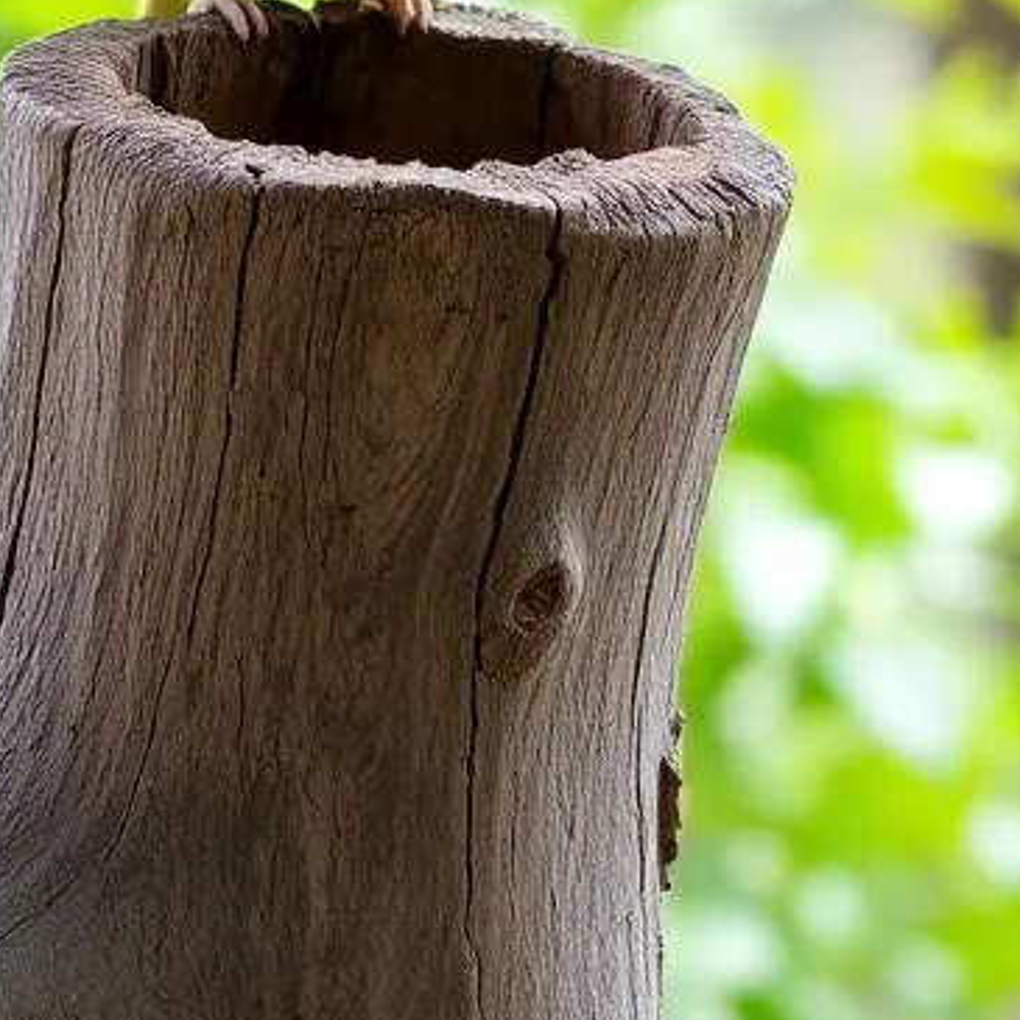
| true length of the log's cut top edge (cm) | 16.3 |
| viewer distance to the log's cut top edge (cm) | 114.1 |
